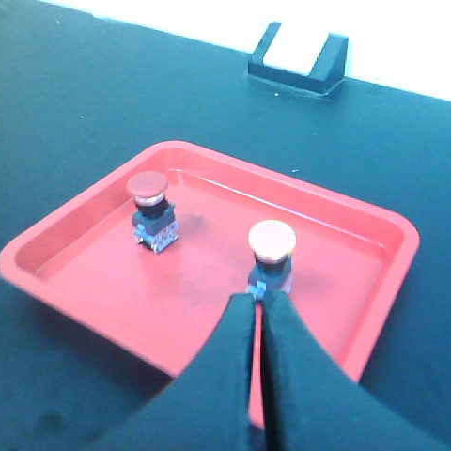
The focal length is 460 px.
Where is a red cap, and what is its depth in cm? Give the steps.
Pixel: (148, 183)
Edges: (127, 184), (167, 184)
Span in the image = 167 − 127 = 40 px
Physical span ≈ 3.7 cm
Depth = focal length × physical span / span in the image = 460 × 3.7 / 40 = 42.5 cm
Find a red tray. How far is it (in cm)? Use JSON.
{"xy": [157, 304], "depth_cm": 41.7}
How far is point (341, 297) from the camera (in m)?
0.430
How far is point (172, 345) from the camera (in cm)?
38.7
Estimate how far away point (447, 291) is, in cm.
44.0
